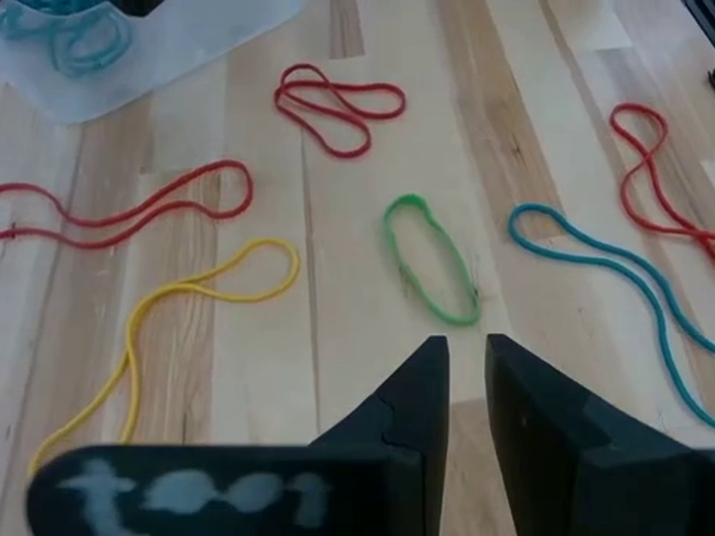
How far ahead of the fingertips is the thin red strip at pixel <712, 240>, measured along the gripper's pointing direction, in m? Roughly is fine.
0.14 meters
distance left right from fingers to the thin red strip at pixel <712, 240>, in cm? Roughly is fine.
Right: 14 centimeters
